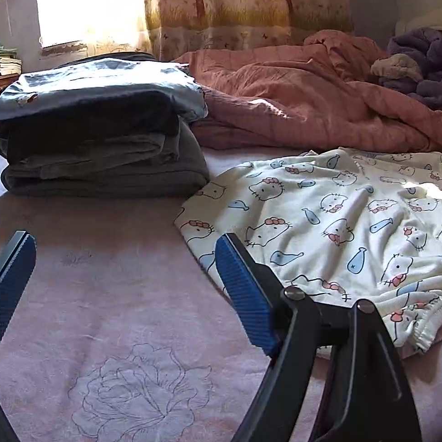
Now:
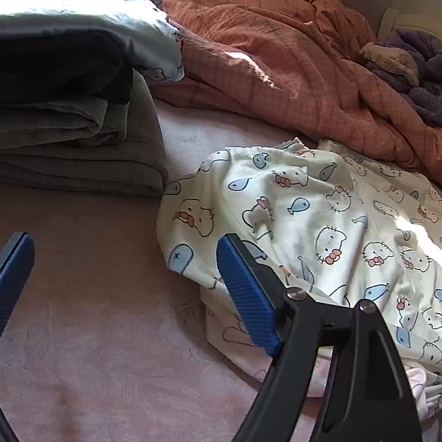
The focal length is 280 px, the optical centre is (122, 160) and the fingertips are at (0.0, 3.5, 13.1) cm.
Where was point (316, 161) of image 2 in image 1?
[323, 156]
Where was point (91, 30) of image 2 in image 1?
[149, 91]
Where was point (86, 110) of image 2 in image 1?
[152, 139]
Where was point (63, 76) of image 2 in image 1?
[136, 119]
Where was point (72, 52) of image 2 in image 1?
[140, 105]
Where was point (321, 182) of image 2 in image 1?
[327, 169]
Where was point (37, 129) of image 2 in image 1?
[124, 153]
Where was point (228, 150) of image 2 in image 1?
[251, 162]
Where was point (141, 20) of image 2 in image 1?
[177, 83]
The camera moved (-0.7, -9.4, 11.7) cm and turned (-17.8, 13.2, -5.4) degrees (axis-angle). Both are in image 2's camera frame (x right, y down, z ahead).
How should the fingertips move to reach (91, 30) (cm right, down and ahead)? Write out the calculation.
In image 1: (149, 91)
Lens distortion: too large to triangulate
Depth ≈ 17.5 cm
Right of the camera ≈ -2.1 cm
Down from the camera ≈ -8.9 cm
From the fingertips = (right, down, depth) - fingertips = (-2.1, -8.9, 17.5) - (0.0, 3.5, 13.1) = (-2.1, -12.4, 4.4) cm
Between the fingers? no
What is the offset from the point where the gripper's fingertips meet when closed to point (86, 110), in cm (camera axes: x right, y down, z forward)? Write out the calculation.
In image 1: (152, 139)
Lens distortion: small
Without the rotation = (152, 139) rotated by (17.8, -13.2, 5.4) degrees = (93, 46)
Shift in y = 46 - 110 = -64 px
Pixels from centre = 46 - 160 = -114 px
Depth = (focal length * move down - pixels from centre * move ahead) / shift = (280 * (-9.4) - (-114) * 11.7) / (-64) = (-2632 - (-1333.8)) / (-64) = -1298.2 / (-64) = 20.3 cm
Right of the camera = (x - centre x) * depth / focal length = (86 - 122) * 20.3 / 280 = -2.6 cm
Down from the camera = (y - centre y) * depth / focal length = (110 - 160) * 20.3 / 280 = -3.6 cm
From the fingertips = (right, down, depth) - fingertips = (-2.6, -3.6, 20.3) - (0.0, 3.5, 13.1) = (-2.6, -7.1, 7.2) cm
Between the fingers? no
